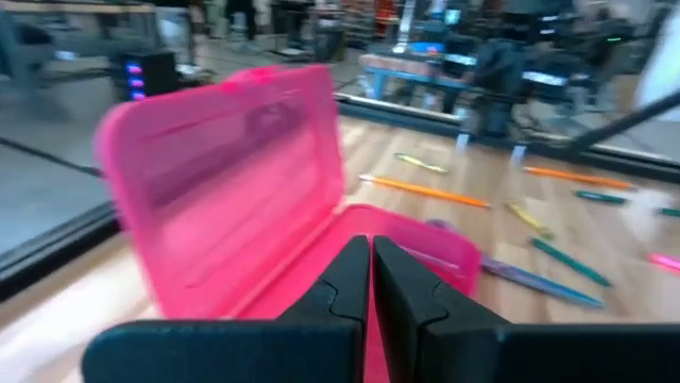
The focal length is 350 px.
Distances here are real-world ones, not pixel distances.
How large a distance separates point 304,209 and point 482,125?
50.6 cm

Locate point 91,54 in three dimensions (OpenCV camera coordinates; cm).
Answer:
(-233.4, -130.6, 316.8)

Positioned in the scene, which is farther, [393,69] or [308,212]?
[393,69]

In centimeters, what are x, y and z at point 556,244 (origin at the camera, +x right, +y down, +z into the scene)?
(25.8, 5.9, 41.2)

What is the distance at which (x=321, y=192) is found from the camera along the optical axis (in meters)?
0.368

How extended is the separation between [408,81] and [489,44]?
4.119 feet

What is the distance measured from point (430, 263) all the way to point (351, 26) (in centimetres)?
572.0

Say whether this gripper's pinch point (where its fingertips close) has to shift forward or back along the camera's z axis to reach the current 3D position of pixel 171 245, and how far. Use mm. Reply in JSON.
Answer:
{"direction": "forward", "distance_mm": 98}

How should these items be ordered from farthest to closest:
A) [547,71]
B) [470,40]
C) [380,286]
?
1. [470,40]
2. [547,71]
3. [380,286]

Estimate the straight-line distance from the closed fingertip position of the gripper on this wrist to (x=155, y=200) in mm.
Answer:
143

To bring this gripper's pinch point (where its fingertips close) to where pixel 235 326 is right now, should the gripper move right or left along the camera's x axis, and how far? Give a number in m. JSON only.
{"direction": "left", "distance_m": 0.021}

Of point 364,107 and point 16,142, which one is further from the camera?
point 16,142

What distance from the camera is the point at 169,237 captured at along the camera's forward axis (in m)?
0.206

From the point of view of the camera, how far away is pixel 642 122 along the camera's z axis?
23.81 inches

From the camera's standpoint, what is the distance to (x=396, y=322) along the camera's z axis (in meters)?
0.074

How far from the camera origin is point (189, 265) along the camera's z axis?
0.223 m

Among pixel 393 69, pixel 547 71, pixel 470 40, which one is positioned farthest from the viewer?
pixel 393 69

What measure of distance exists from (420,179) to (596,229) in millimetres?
243

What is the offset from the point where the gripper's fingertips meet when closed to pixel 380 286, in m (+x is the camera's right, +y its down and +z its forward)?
(0.000, 0.004, -0.023)

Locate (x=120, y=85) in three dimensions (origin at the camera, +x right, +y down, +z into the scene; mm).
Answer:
(-2225, -1097, 3416)

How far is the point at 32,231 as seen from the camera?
68.23 inches

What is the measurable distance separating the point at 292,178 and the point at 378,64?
1.581 m

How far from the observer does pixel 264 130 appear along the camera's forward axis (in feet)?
0.896

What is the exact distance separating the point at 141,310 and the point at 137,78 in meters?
3.682

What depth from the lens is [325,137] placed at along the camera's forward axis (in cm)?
35.9

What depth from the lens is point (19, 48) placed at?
8.960 ft
